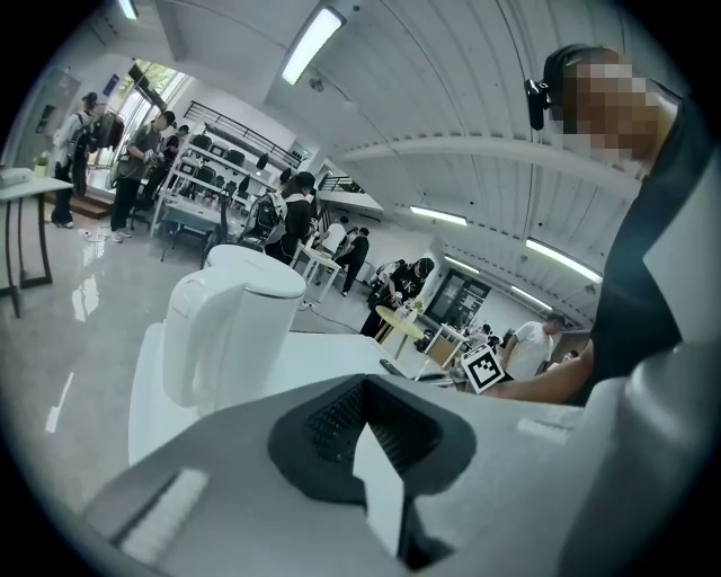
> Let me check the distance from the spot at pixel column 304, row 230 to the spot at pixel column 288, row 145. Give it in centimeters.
804
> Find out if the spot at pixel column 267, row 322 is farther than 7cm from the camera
Yes.
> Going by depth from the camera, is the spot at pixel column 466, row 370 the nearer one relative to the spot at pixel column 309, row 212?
Yes.
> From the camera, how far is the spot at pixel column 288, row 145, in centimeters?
600
